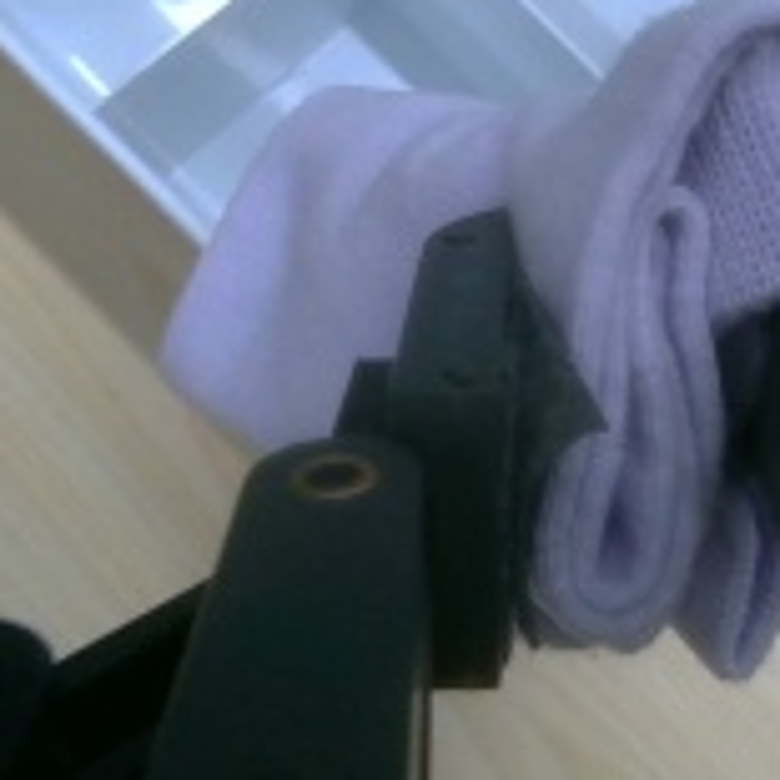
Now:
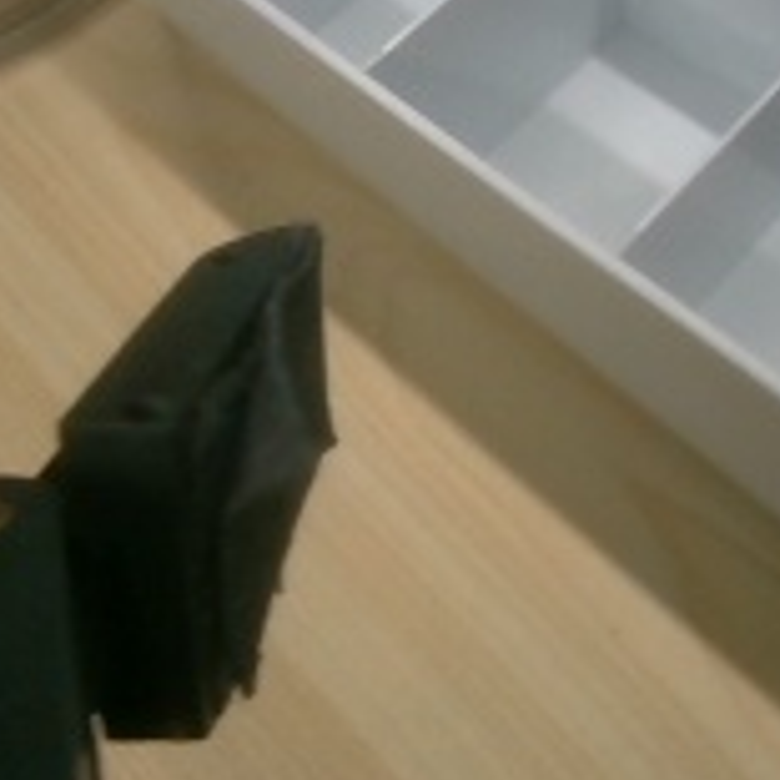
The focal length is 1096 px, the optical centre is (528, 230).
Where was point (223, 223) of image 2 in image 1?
out of view
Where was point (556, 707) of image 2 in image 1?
[58, 451]
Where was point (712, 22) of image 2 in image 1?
out of view
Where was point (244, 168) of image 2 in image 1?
out of view
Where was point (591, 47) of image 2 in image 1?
out of view
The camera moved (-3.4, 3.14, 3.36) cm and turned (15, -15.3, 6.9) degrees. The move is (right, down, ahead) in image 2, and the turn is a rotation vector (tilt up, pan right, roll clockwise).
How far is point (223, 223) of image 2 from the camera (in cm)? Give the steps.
Match in image 1: out of view, so can't triangulate
Depth by eye ≈ 25.8 cm
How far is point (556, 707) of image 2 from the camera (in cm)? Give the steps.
Match in image 1: (58, 451)
Lens distortion: small
Corrected for the turn = (58, 451) rotated by (-15, 15.3, -6.9) degrees = (396, 786)
Disparity in x = 396 - 556 = -160 px
Pixels from centre = 396 - 528 = -132 px
Depth = (focal length · move right - pixels from centre · move ahead) / disparity = (1096 · (-3.4) - (-132) · 3.36) / (-160) = (-3726.4 - (-443.52)) / (-160) = -3282.88 / (-160) = 20.5 cm
